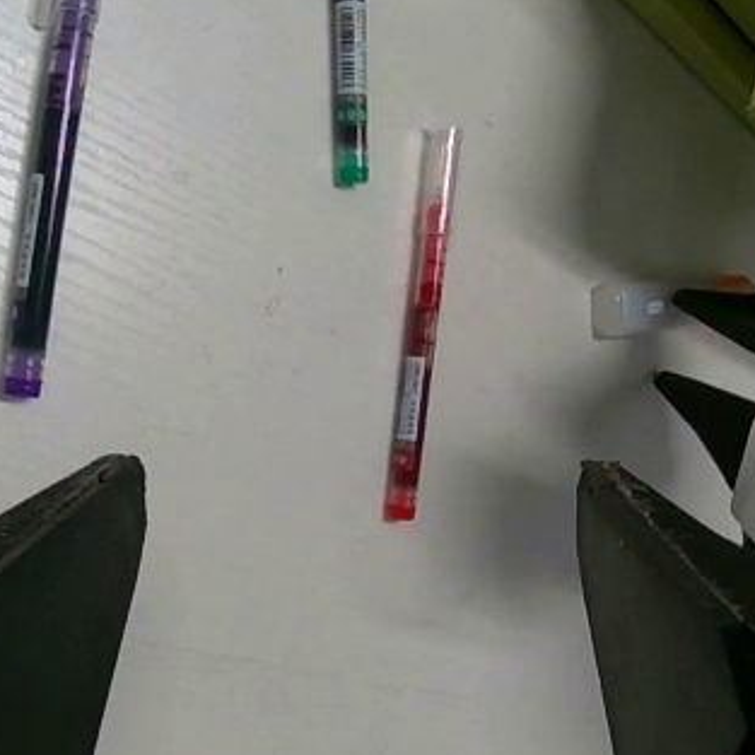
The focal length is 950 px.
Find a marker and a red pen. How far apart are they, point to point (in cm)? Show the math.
Marker: pixel (66, 1), depth ≈ 24.8 cm
Red pen: pixel (442, 145), depth ≈ 34.1 cm
Offset in the image plane ≈ 10.5 cm
Depth offset = 34.1 - 24.8 = 9.3 cm
Distance = √(offset in the image plane² + depth offset²) = √(10.5² + 9.3²) = 14.0 cm
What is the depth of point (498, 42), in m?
0.364
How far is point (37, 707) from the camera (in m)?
0.106
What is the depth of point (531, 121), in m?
0.378
